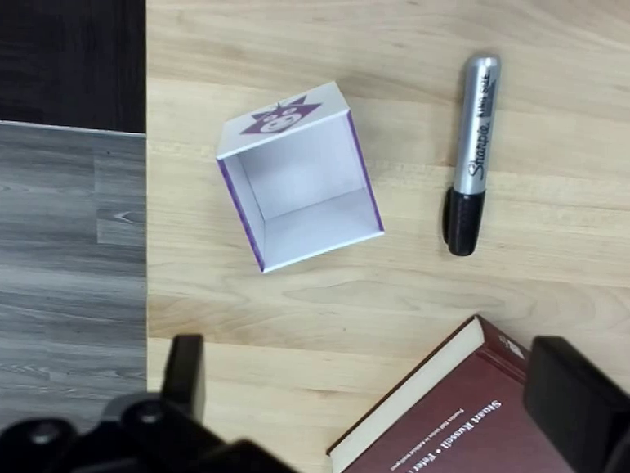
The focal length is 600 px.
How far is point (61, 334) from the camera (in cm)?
159.9
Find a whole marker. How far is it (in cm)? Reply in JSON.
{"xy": [474, 139], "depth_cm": 40.1}
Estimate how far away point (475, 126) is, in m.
0.397
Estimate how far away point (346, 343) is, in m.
0.511
